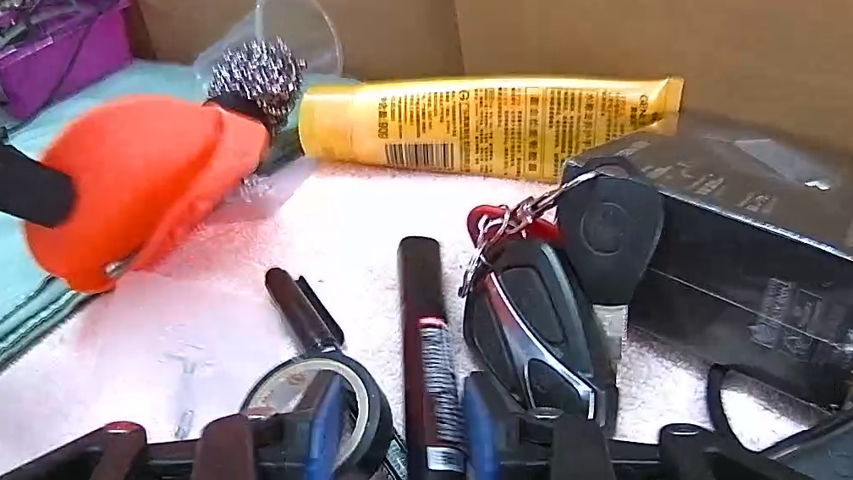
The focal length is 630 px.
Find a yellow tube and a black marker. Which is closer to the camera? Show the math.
Yellow tube: pixel (474, 123), depth ≈ 25.2 cm
Black marker: pixel (430, 364), depth ≈ 15.0 cm
Compare the depths: 15.0 < 25.2
Closer: black marker
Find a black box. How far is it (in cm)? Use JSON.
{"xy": [770, 262], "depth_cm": 13.8}
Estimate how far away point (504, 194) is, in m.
0.252
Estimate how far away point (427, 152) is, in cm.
25.8
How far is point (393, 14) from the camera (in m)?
0.316
